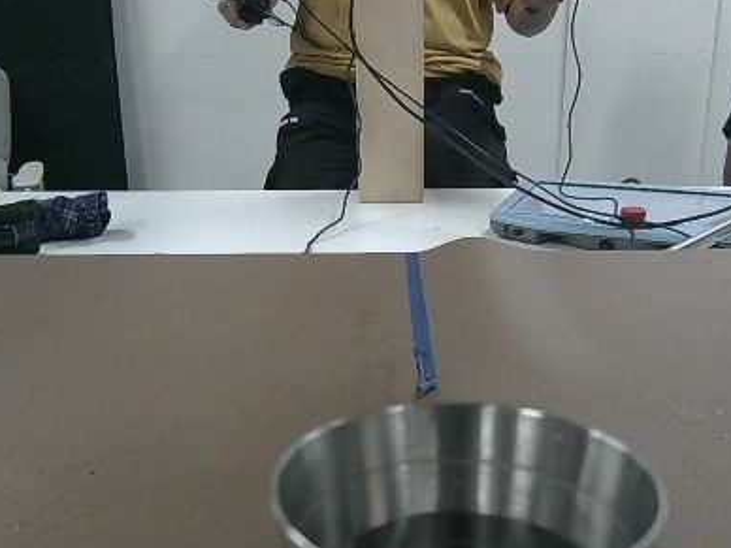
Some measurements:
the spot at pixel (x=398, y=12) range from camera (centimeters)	119.3
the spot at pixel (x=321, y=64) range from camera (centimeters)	161.0
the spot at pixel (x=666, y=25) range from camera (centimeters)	244.3
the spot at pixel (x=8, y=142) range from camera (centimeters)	229.8
